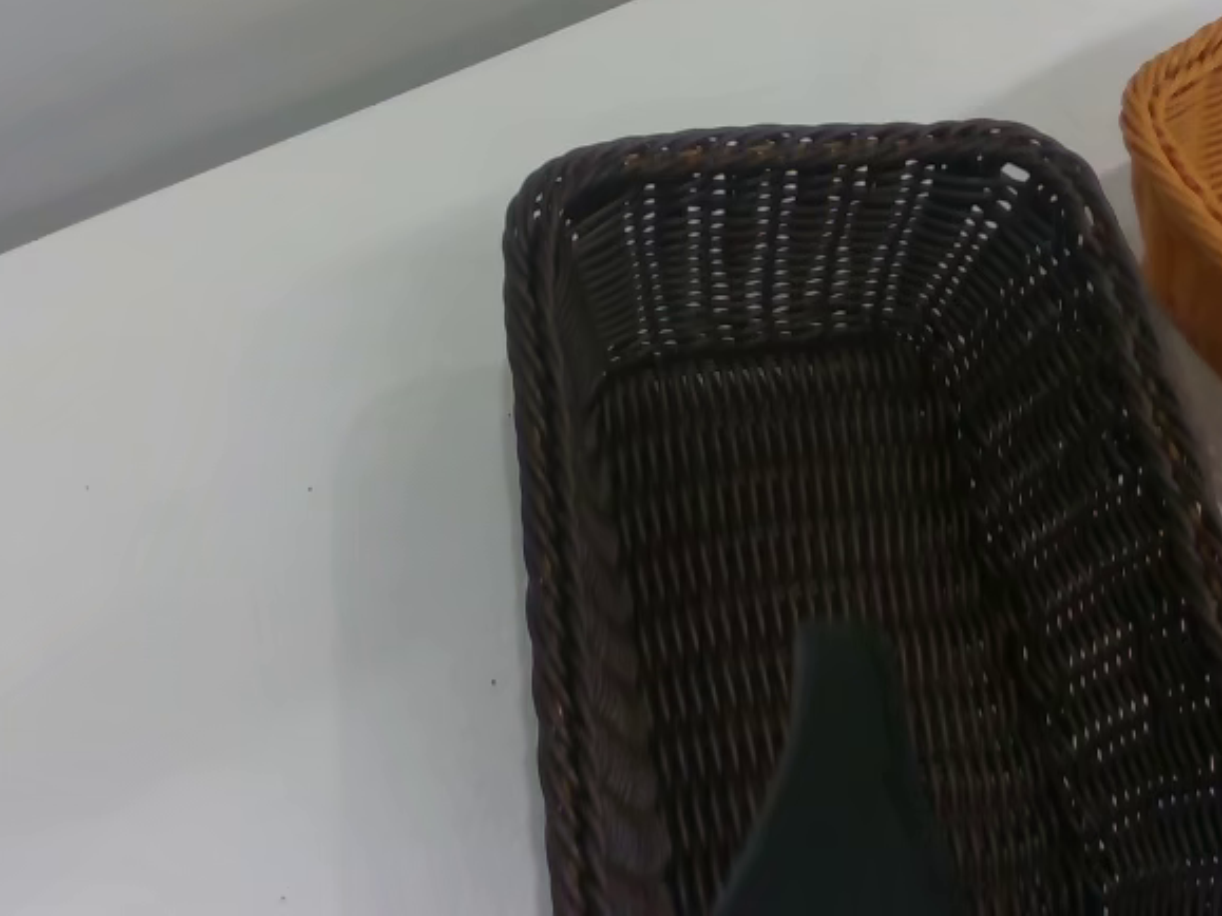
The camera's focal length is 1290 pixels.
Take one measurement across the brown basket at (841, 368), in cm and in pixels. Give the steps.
Actual span ≈ 20.4 cm
Opposite edges: (526, 557), (1210, 506)
Span in the image = √((1210 - 526)² + (557 - 506)²) = 686 px
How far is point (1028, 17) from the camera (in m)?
0.629
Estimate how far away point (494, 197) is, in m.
0.572
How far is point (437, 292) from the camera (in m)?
0.545
